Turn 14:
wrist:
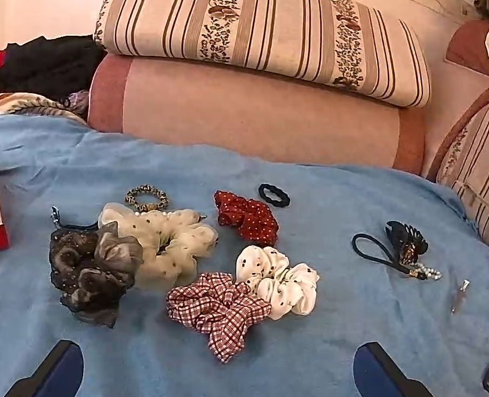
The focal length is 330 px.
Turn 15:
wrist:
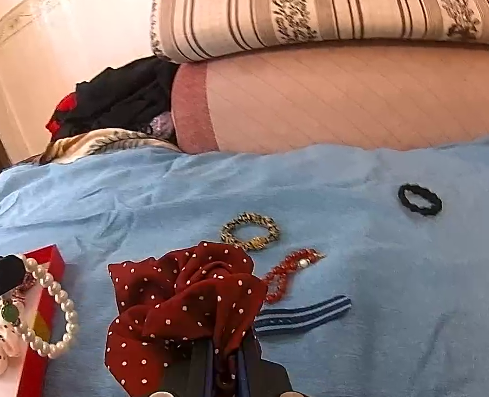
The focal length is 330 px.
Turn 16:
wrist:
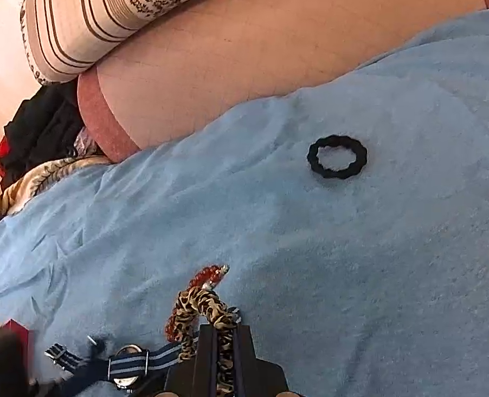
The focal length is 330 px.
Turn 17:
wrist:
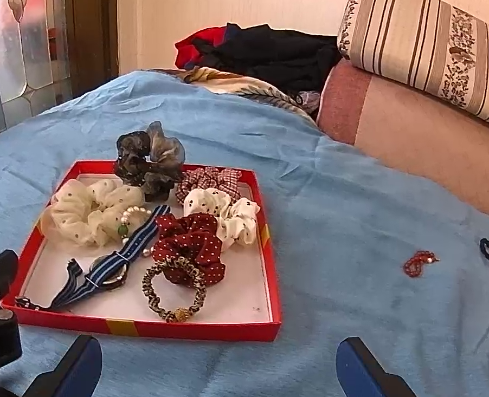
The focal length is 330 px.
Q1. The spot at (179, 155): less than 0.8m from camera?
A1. yes

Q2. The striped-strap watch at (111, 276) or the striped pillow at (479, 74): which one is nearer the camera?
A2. the striped-strap watch

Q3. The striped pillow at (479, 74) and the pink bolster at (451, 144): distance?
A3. 0.177m

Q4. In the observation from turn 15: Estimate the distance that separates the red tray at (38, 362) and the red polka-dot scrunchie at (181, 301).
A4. 0.206m

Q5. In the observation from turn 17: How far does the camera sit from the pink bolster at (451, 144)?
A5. 0.627m

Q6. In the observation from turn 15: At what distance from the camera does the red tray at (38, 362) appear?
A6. 0.213m

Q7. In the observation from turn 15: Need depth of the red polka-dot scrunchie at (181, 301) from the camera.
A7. 0.111m

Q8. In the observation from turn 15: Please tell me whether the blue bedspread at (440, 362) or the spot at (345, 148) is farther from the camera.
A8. the spot at (345, 148)

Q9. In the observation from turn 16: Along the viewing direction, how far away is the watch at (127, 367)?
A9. 0.233m

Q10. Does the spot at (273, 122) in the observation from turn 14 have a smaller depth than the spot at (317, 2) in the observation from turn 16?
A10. no

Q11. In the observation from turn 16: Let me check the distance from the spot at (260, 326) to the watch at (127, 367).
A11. 0.119m

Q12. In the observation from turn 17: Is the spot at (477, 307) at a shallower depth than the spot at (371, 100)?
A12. yes

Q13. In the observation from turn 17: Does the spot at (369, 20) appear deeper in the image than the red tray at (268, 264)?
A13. yes

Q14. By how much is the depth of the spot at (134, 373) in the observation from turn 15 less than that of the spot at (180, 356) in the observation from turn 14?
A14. 0.164m

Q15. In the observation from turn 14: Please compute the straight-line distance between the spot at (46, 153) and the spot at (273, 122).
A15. 0.463m

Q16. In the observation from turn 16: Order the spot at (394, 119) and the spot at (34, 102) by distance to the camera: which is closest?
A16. the spot at (394, 119)

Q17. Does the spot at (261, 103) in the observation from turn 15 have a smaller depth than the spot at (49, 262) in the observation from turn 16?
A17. no

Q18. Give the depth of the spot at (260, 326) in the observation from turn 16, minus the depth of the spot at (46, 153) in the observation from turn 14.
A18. -0.325m

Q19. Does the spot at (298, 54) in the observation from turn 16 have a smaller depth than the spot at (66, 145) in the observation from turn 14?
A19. yes

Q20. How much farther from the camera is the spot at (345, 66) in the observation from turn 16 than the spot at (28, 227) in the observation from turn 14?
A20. 0.075m

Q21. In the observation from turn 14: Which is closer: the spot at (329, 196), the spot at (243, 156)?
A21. the spot at (329, 196)

